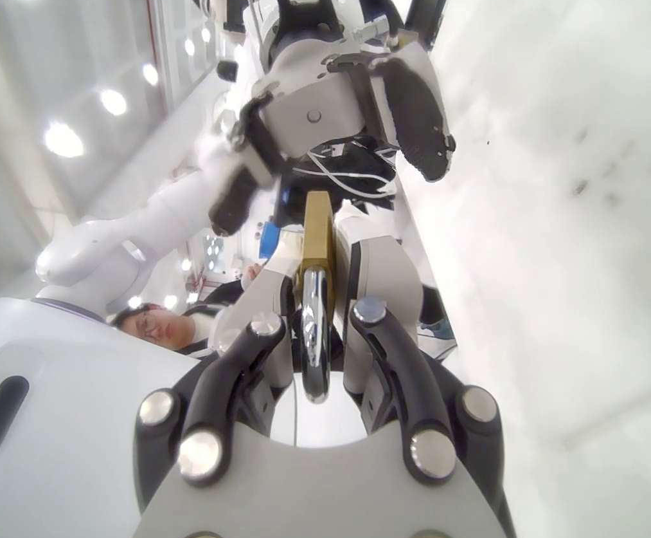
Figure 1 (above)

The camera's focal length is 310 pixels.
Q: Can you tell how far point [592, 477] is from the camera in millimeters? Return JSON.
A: {"answer_mm": 156}
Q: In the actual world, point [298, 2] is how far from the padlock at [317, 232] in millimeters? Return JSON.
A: {"answer_mm": 185}
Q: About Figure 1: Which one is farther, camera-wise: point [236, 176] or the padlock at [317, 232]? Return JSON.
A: {"answer": "point [236, 176]"}
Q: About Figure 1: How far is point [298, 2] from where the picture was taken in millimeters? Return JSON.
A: {"answer_mm": 191}
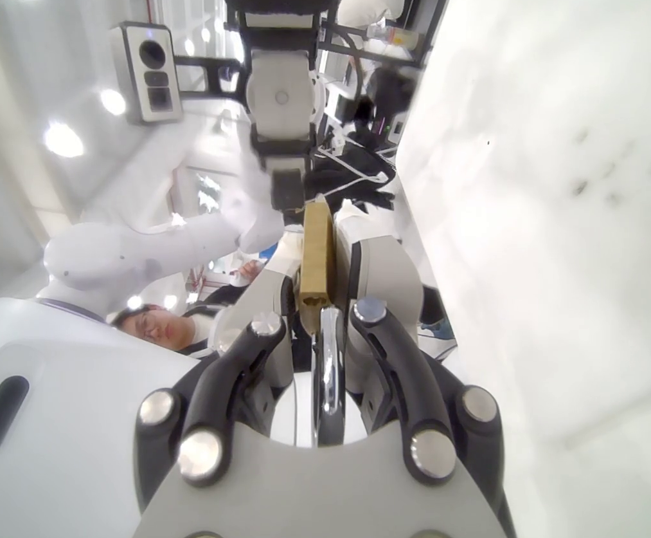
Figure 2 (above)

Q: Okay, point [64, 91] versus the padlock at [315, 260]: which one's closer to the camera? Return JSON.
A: {"answer": "padlock at [315, 260]"}
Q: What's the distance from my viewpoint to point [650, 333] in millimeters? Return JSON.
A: {"answer_mm": 135}
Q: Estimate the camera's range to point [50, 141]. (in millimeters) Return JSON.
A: {"answer_mm": 3044}
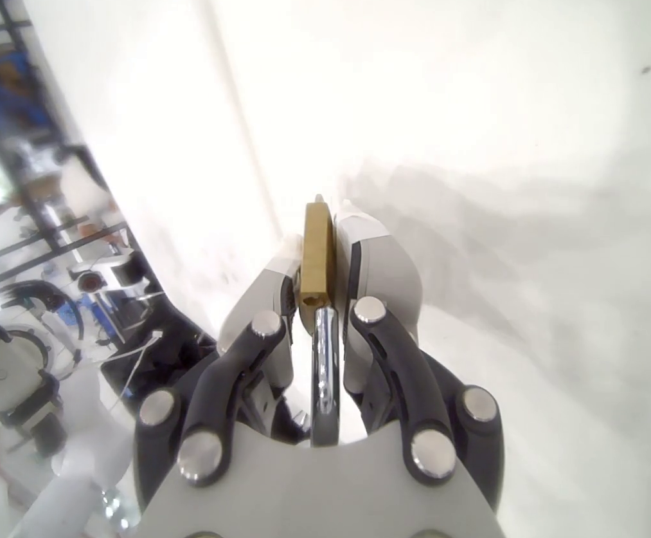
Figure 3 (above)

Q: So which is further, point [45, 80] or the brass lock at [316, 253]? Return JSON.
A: {"answer": "point [45, 80]"}
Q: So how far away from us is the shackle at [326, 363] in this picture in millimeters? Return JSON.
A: {"answer_mm": 86}
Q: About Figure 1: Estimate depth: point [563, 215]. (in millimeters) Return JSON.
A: {"answer_mm": 190}
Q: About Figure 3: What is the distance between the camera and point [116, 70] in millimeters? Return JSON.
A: {"answer_mm": 249}
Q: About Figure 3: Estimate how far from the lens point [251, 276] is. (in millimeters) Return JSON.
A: {"answer_mm": 256}
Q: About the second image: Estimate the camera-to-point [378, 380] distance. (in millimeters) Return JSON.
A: {"answer_mm": 78}
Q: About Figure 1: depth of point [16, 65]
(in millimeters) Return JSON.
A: {"answer_mm": 2522}
